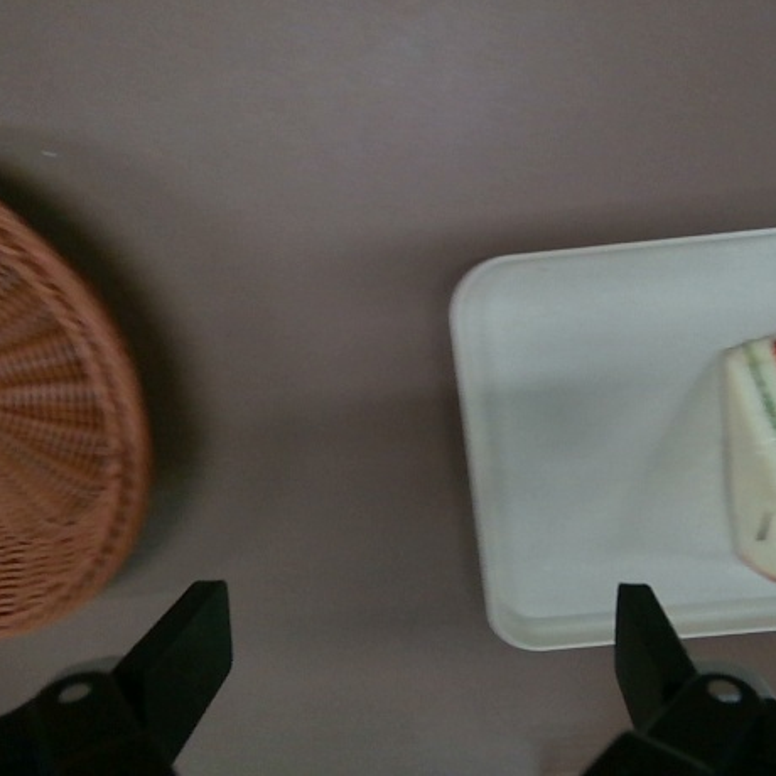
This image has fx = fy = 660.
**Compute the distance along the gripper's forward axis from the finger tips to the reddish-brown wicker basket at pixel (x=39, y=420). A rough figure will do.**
Approx. 9 inches.

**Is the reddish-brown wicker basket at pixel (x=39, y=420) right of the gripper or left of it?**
Left, I think.

